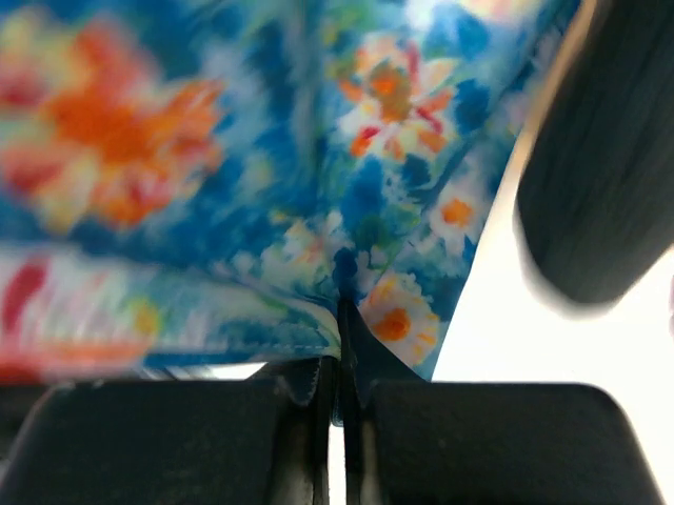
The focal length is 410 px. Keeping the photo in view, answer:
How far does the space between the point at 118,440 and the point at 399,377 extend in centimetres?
5.9

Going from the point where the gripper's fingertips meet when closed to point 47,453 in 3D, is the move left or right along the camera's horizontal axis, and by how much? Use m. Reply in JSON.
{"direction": "left", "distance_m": 0.020}

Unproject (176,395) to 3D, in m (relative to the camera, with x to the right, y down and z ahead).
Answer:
(-0.014, 0.011, 0.034)

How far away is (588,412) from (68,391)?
0.043 metres

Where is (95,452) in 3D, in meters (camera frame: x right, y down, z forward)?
(-0.019, 0.015, 0.031)

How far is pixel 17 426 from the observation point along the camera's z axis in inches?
9.88

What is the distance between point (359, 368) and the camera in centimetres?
8.6

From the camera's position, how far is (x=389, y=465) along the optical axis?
0.031m

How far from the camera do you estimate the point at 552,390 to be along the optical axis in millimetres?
34

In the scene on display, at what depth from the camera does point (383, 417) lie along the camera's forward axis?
0.109ft

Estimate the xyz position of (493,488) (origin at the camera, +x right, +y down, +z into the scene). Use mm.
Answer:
(11, 17, 29)

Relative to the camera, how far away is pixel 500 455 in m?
0.031

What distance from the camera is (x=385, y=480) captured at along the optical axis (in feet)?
0.099

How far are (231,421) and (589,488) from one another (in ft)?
0.088

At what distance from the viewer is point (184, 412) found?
0.107ft

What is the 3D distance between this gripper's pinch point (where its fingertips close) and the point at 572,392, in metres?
0.118

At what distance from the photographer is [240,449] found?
31 millimetres

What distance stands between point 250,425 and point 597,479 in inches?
1.02

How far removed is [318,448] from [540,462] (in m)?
0.030

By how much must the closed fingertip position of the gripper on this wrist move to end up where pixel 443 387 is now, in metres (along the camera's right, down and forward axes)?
(0.010, -0.009, -0.115)
